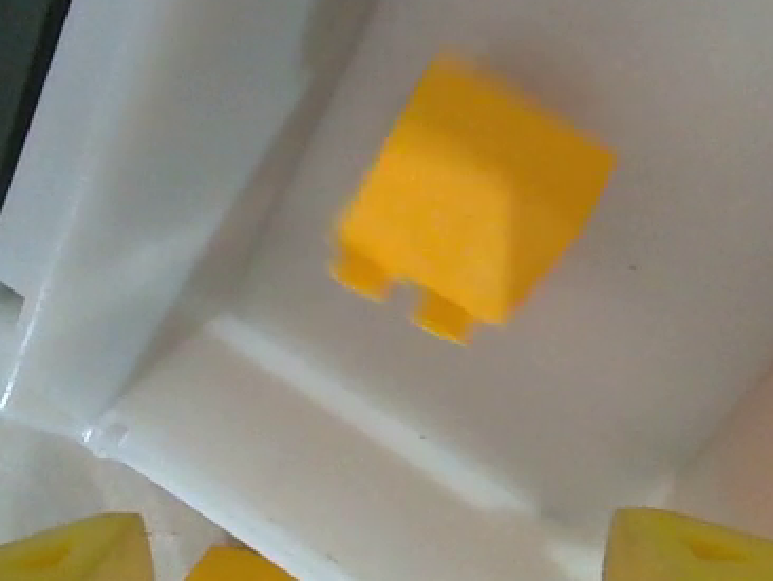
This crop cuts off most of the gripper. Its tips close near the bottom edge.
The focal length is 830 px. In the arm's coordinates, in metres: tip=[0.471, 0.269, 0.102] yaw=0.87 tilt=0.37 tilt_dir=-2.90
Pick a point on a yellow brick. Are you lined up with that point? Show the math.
Yellow brick: at (476, 199)
Going straight down, the gripper lands at: (494, 320)
Offset right in the image ≈ 0.001 m
Offset up in the image ≈ 0.031 m
Image right, in the arm's axes = (cos(yaw), sin(yaw)) = (cos(0.87), sin(0.87)) = (0.645, 0.764)
Image up, in the arm's axes = (-sin(yaw), cos(yaw)) = (-0.764, 0.645)
Move = offset right × image right + offset up × image up = 0.001 × (0.645, 0.764) + 0.031 × (-0.764, 0.645) = (-0.023, 0.021) m
New position = tip + move = (0.471, 0.269) + (-0.023, 0.021) = (0.448, 0.290) m
Length of the move = √((-0.023)² + 0.021²) = 0.031 m
Lined up (within 0.02 m)? 0.031 ≥ 0.02, so no
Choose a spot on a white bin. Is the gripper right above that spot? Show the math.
White bin: at (752, 9)
Going straight down, the gripper lands at: (494, 320)
Offset right in the image ≈ 0.042 m
Offset up in the image ≈ 0.060 m
Image right, in the arm's axes = (cos(yaw), sin(yaw)) = (cos(0.87), sin(0.87)) = (0.645, 0.764)
Image up, in the arm's axes = (-sin(yaw), cos(yaw)) = (-0.764, 0.645)
Move = offset right × image right + offset up × image up = 0.042 × (0.645, 0.764) + 0.060 × (-0.764, 0.645) = (-0.019, 0.071) m
New position = tip + move = (0.471, 0.269) + (-0.019, 0.071) = (0.452, 0.340) m
Length of the move = √((-0.019)² + 0.071²) = 0.073 m
Lined up (within 0.02 m)? 0.073 ≥ 0.02, so no
